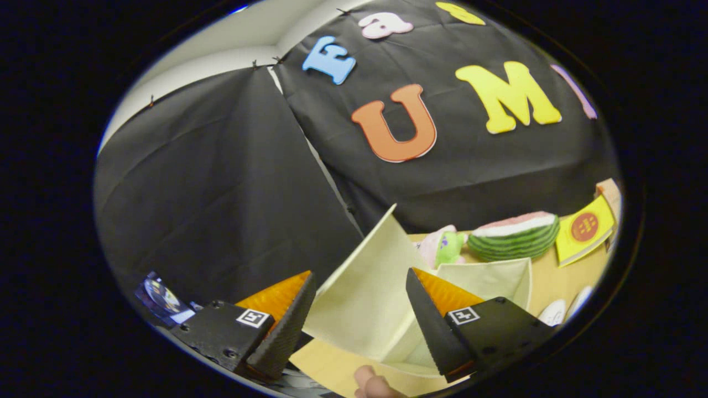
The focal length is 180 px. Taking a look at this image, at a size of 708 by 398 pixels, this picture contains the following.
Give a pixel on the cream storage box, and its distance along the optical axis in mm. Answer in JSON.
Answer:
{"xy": [487, 279], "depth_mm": 262}

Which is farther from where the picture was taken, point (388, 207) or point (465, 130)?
point (388, 207)

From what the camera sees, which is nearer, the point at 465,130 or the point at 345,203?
the point at 465,130

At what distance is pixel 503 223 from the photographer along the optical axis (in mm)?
352

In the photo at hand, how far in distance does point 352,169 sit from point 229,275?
79.1 centimetres

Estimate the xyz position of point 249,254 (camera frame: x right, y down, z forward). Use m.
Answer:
(-0.461, 0.255, 0.617)

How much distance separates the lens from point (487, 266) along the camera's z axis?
25.1 cm

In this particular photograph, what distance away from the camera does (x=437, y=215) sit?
707 millimetres

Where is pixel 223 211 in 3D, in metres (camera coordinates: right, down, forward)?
(-0.544, 0.047, 0.558)

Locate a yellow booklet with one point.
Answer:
(583, 229)

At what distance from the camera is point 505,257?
12.26 inches

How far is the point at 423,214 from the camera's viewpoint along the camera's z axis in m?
0.744

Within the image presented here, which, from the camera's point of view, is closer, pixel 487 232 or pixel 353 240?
pixel 487 232

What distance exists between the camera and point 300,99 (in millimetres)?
751

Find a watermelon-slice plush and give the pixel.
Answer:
[515,236]

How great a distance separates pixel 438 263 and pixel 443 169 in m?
0.387

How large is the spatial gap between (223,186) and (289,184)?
30.2cm

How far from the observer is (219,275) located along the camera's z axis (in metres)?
0.493

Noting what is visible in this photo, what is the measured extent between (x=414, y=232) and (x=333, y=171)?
54.2cm

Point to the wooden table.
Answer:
(545, 287)

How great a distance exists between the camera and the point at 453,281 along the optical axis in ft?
1.041
